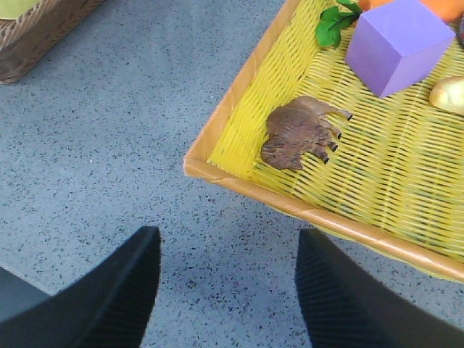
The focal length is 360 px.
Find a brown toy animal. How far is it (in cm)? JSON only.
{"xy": [297, 133], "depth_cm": 28.9}
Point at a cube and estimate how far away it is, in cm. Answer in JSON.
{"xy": [399, 43], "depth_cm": 30.5}
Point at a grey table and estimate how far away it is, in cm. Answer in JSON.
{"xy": [117, 145], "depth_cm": 32.9}
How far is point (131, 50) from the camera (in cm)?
39.1
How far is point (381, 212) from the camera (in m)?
0.278
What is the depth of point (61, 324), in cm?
6.2
